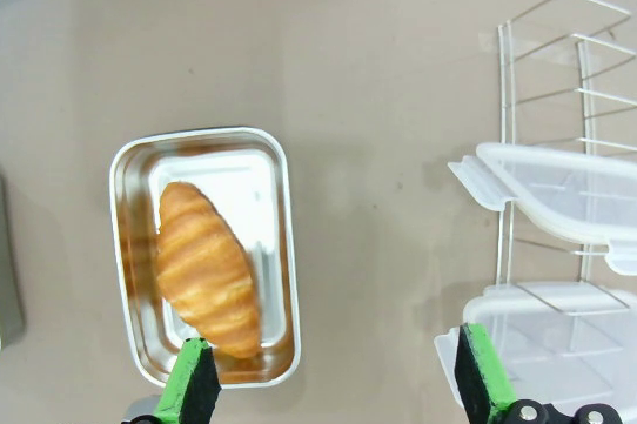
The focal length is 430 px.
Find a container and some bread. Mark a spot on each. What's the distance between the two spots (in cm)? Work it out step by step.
Container: pixel (235, 163), depth ≈ 32.7 cm
Bread: pixel (206, 281), depth ≈ 29.6 cm
Difference in the image plane ≈ 9.0 cm
Depth difference = 32.7 - 29.6 = 3.1 cm
Distance = √(difference in the image plane² + depth difference²) = √(9.0² + 3.1²) = 9.5 cm
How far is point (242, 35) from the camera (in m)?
0.315
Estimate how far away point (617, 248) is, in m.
0.180
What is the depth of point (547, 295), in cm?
33.2
